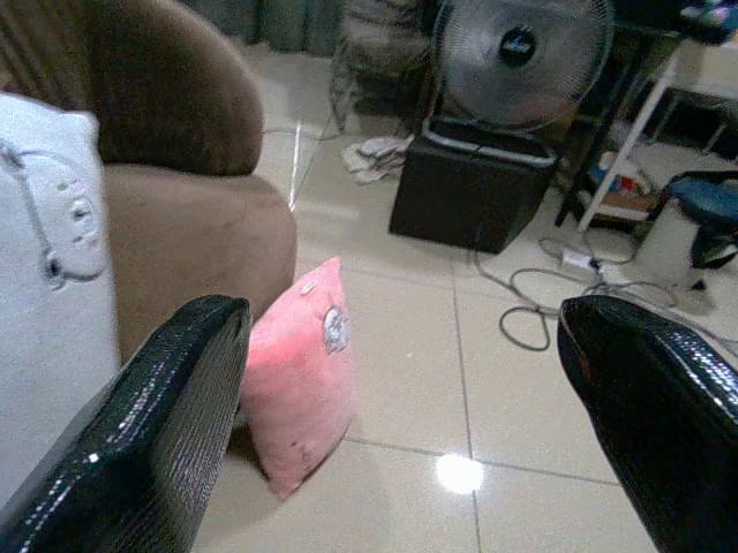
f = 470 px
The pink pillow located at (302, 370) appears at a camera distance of 0.69 meters.
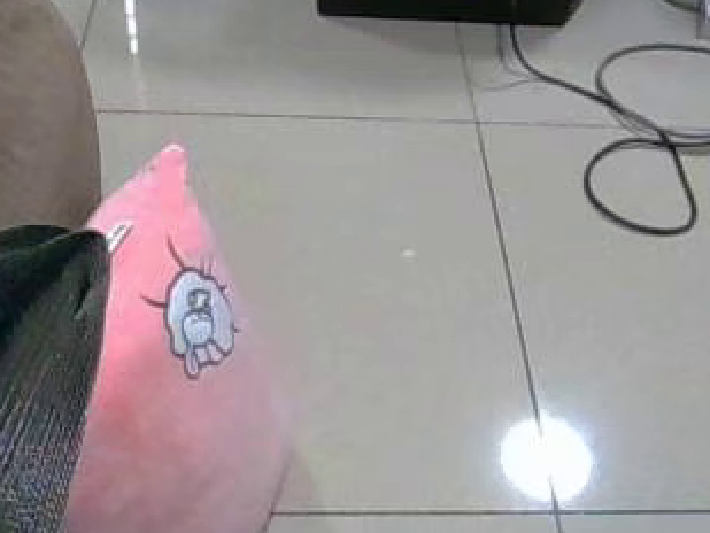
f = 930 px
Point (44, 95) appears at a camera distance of 0.70 meters.
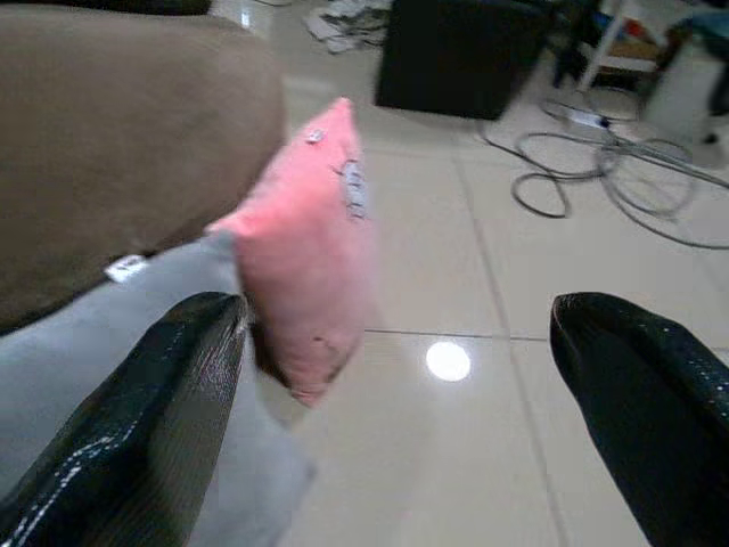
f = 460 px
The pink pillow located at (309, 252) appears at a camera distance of 0.51 meters.
